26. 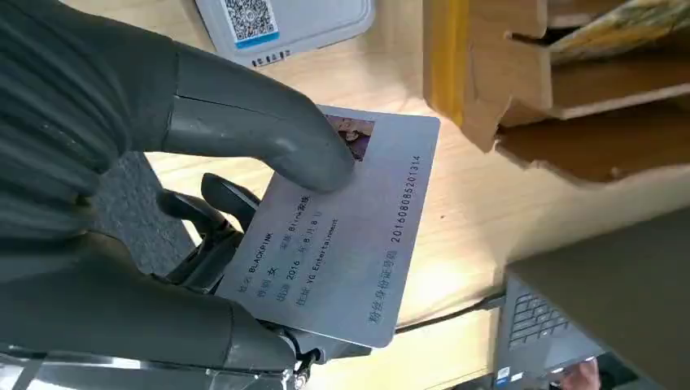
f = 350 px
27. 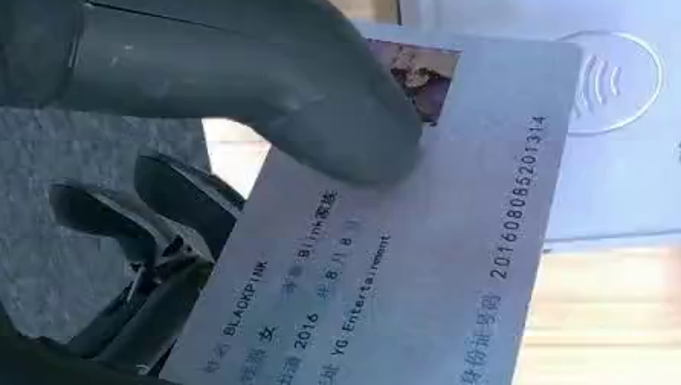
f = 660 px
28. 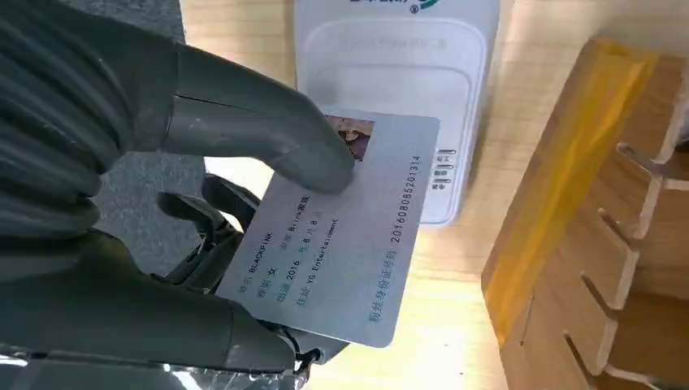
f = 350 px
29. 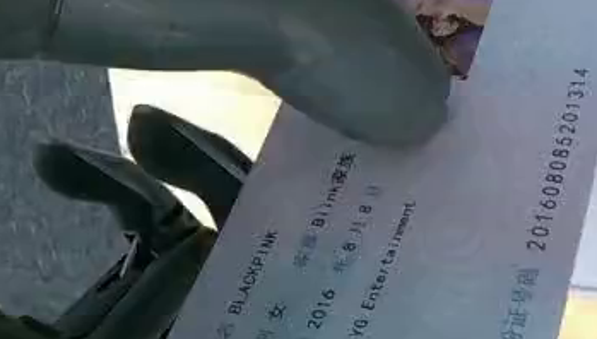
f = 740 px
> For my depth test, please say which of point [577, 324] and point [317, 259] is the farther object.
Point [577, 324].
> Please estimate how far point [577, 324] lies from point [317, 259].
Roughly 195 mm.
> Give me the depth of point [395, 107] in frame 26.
Roughly 277 mm.
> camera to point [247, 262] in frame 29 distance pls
Roughly 124 mm.
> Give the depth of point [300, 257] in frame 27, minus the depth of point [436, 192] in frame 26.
-208 mm.
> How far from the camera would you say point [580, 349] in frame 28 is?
Roughly 154 mm.
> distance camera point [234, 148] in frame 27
Roughly 277 mm.
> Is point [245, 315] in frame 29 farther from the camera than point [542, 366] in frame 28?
No.
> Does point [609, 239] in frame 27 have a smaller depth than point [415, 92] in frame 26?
Yes.
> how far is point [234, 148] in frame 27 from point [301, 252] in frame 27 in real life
Roughly 162 mm.
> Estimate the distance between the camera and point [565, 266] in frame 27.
Roughly 278 mm.
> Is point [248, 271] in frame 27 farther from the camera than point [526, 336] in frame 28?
No.
